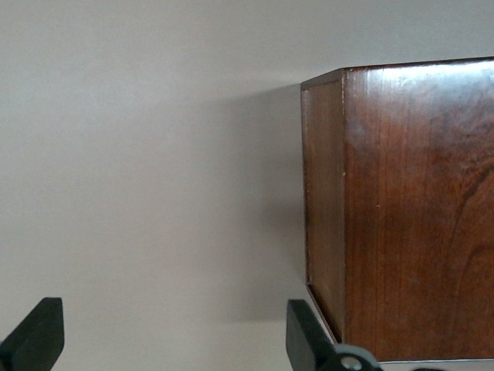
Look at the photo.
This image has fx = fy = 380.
[request] how far are the fingertips from the block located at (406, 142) in centimeters?
[reply] Around 35.0 cm.
